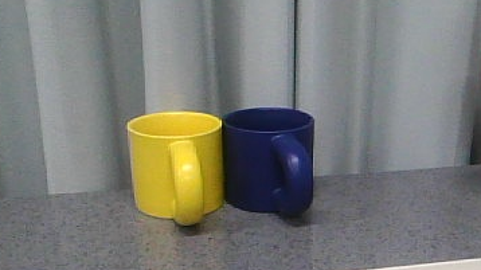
The yellow mug: how wide? Tell me briefly.
0.083 m wide.
What distance is the yellow mug from the camera at? Tell me briefly.
Approximately 0.565 m.
